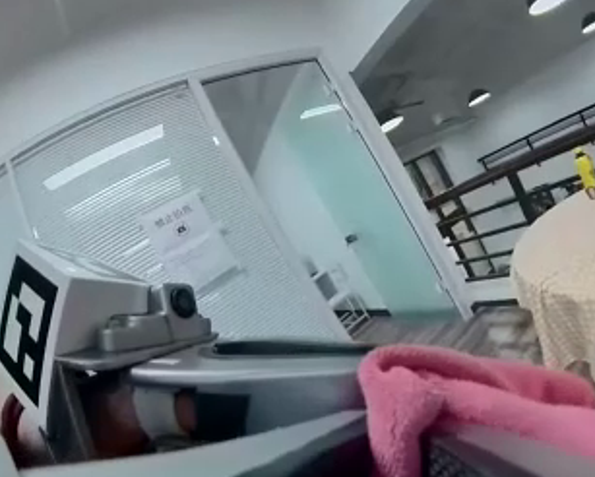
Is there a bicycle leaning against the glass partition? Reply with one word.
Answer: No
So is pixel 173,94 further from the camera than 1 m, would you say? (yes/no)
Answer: yes
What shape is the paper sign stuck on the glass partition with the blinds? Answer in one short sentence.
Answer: The paper sign is rectangular.
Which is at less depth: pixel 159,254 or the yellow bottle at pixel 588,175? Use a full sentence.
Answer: Between pixel 159,254 and the yellow bottle at pixel 588,175, the one more in the foreground is the yellow bottle at pixel 588,175.
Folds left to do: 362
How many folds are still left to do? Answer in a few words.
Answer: 362 folds left
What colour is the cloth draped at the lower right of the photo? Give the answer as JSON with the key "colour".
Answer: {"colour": "pink"}
